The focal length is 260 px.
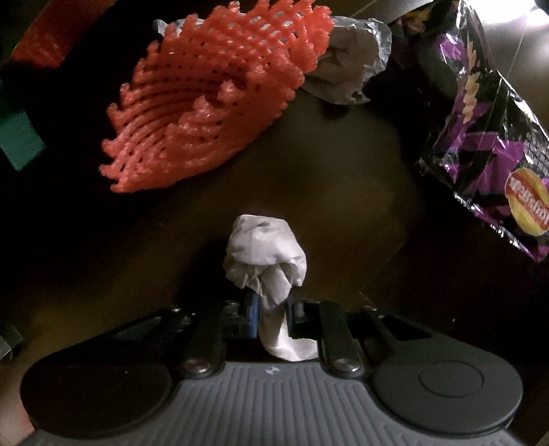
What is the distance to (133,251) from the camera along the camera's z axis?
0.452 ft

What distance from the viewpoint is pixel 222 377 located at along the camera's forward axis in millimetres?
56

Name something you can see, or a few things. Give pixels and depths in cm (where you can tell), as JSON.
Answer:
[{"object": "crumpled grey plastic wrapper", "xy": [347, 69]}, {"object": "coral-red foam fruit net", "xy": [206, 113]}, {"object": "crumpled white tissue", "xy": [266, 256], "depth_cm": 11.4}]

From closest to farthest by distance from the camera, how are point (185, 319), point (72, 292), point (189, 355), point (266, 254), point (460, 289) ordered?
point (189, 355) < point (185, 319) < point (266, 254) < point (72, 292) < point (460, 289)

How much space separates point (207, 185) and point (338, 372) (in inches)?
4.54

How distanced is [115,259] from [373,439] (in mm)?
158

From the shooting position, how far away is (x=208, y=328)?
0.080 meters

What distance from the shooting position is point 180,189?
0.138 metres

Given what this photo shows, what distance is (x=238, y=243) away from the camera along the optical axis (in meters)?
0.117

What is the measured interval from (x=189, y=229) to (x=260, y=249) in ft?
0.162

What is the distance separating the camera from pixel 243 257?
116mm

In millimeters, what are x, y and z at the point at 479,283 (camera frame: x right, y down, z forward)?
(176, 46, 163)

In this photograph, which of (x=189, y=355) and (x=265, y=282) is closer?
(x=189, y=355)

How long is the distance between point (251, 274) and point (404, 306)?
115 mm

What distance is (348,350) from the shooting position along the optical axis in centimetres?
6.6

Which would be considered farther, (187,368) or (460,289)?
(460,289)

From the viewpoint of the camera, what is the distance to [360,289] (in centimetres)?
15.4

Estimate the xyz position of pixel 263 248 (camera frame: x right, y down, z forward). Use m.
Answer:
(-0.005, 0.008, 0.115)
